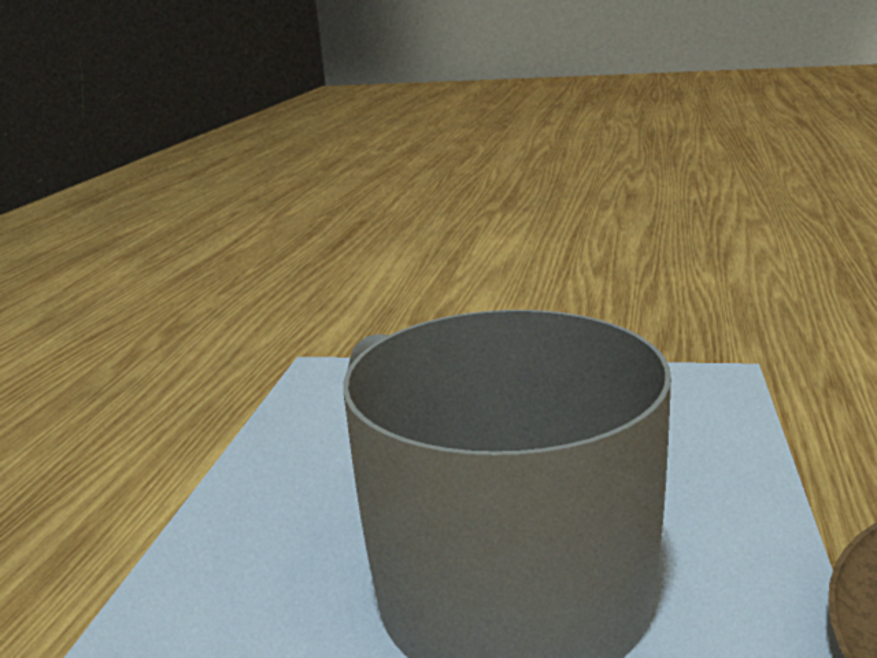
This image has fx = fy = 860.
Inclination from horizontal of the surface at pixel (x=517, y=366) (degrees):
90
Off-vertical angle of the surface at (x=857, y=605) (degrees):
65
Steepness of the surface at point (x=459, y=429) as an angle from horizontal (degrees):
88
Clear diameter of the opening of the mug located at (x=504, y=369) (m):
0.08
